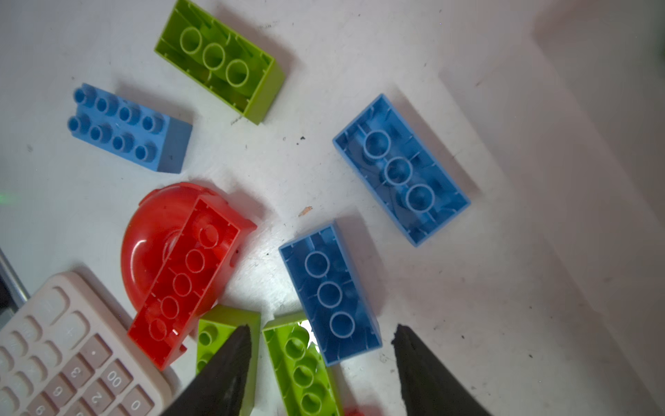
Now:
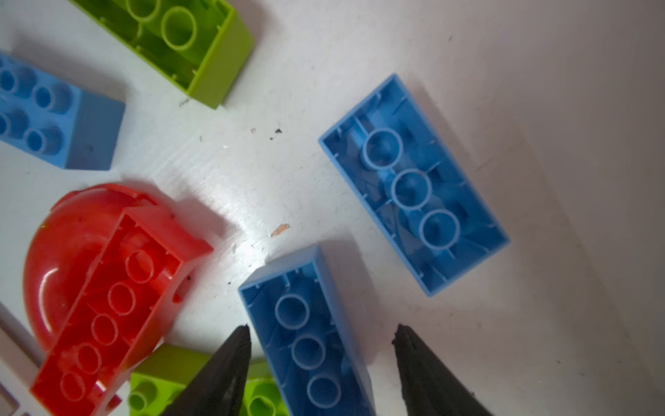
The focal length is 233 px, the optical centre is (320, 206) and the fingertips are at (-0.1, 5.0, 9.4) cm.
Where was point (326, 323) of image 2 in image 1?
[343, 275]
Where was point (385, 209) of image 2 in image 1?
[382, 189]
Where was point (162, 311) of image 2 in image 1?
[222, 272]
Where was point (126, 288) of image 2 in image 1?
[198, 252]
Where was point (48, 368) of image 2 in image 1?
[140, 316]
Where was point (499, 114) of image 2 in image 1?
[465, 116]
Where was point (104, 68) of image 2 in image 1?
[178, 101]
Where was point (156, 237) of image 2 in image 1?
[221, 214]
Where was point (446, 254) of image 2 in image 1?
[426, 215]
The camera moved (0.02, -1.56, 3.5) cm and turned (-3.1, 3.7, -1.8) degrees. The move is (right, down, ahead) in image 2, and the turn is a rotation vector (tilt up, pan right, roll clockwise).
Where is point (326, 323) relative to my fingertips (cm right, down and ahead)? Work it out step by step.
Match in image 1: (343, 275)
Lens distortion: small
With the camera's turn undone = (343, 275) rotated by (3.1, -3.7, 1.8) degrees = (326, 262)
Disparity in y = 262 - 323 = -61 px
Pixels from centre = 262 - 206 = 56 px
Depth = (focal length · move down - pixels from centre · move ahead) / disparity = (233 · (-1.56) - 56 · 3.5) / (-61) = (-363.48 - 196) / (-61) = -559.48 / (-61) = 9.2 cm
Right of the camera ≈ 0.3 cm
Down from the camera ≈ 4.3 cm
Offset = (right, down, depth) - fingertips = (0.3, 4.3, 9.2) - (-0.1, 5.0, 9.4) = (0.4, -0.7, -0.2) cm
Between the fingers? yes
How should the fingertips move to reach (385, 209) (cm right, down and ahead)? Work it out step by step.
Match in image 1: (382, 189)
Lens distortion: small
With the camera's turn undone = (382, 189) rotated by (3.1, -3.7, 1.8) degrees = (367, 178)
Disparity in y = 178 - 209 = -31 px
Pixels from centre = 178 - 206 = -28 px
Depth = (focal length · move down - pixels from centre · move ahead) / disparity = (233 · (-1.56) - (-28) · 3.5) / (-31) = (-363.48 - (-98)) / (-31) = -265.48 / (-31) = 8.6 cm
Right of the camera = (x - centre x) · depth / focal length = (385 - 320) · 8.6 / 233 = 2.4 cm
Down from the camera = (y - centre y) · depth / focal length = (209 - 206) · 8.6 / 233 = 0.1 cm
Offset = (right, down, depth) - fingertips = (2.4, 0.1, 8.6) - (-0.1, 5.0, 9.4) = (2.5, -4.9, -0.8) cm
Between the fingers? no
